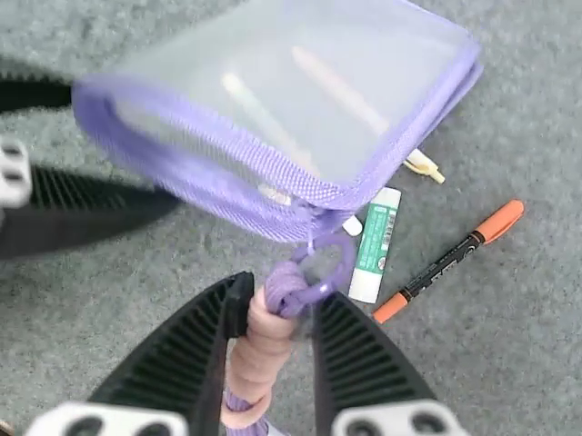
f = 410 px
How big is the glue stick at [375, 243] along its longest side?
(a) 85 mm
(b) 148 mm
a

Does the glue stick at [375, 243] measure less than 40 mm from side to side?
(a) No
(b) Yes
b

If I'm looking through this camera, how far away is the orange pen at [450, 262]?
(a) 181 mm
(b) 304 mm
b

